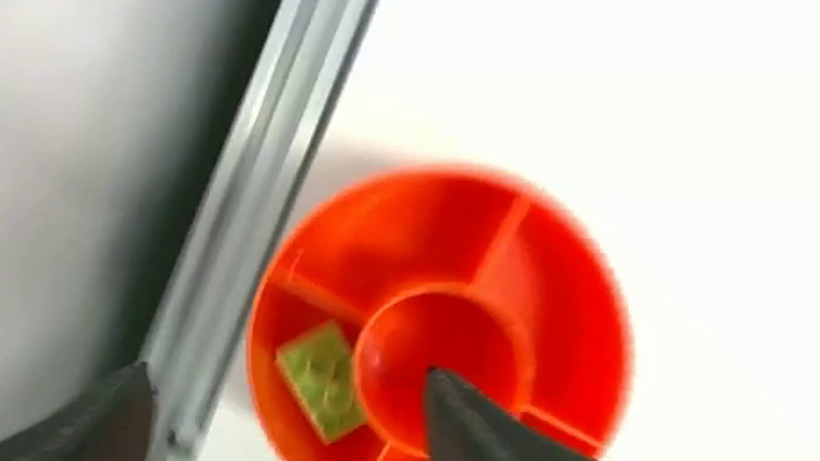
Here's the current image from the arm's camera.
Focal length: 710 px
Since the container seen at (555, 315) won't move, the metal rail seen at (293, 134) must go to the right in the image to meet it.
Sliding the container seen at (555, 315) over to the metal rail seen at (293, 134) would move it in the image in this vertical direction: up.
